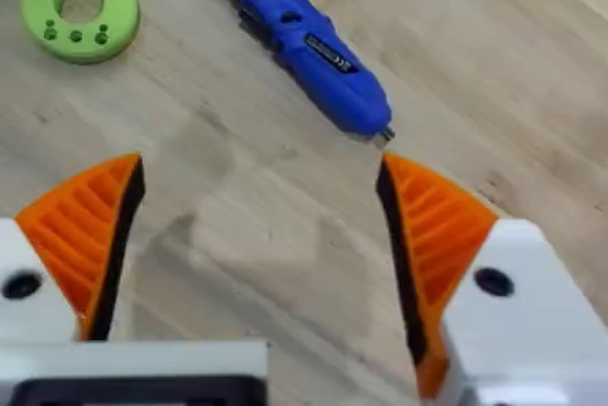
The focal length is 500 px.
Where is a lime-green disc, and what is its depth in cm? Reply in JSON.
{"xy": [84, 43], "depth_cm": 38.9}
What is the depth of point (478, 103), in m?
0.453
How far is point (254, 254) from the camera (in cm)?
40.2
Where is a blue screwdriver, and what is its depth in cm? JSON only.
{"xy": [282, 19], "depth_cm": 40.0}
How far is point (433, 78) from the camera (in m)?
0.450
